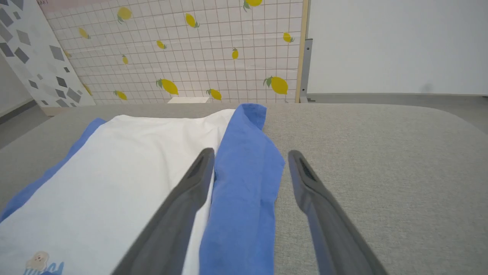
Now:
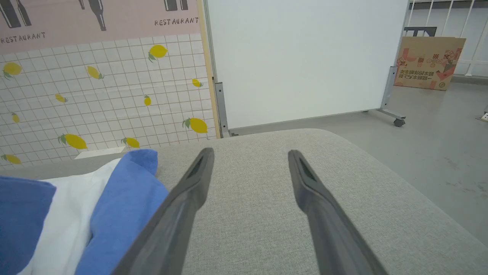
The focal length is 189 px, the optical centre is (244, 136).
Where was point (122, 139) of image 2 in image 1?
[207, 90]
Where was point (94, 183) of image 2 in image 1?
[210, 129]
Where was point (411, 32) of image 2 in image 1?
out of view
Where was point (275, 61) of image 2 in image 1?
[386, 16]
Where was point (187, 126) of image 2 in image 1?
[268, 84]
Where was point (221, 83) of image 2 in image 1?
[311, 40]
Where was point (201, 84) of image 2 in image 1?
[292, 39]
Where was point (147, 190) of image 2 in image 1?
[262, 145]
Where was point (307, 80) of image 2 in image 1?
[423, 45]
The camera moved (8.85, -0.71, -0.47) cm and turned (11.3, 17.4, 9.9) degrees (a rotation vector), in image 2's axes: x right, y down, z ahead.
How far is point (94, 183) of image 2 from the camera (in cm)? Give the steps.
In image 1: (210, 129)
Lens distortion: small
Corrected for the turn = (210, 129) rotated by (-11.3, -17.4, -9.9) degrees = (147, 180)
Disparity in x = 147 - 94 = 53 px
Pixels from centre = 147 - 244 = -97 px
Depth = (focal length * move right - pixels from centre * move ahead) / disparity = (189 * 8.85 - (-97) * (-0.47)) / 53 = (1672.65 - 45.59) / 53 = 1627.06 / 53 = 30.7 cm
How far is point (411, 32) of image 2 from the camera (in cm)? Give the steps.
In image 1: out of view, so can't triangulate
Estimated depth: about 202.8 cm
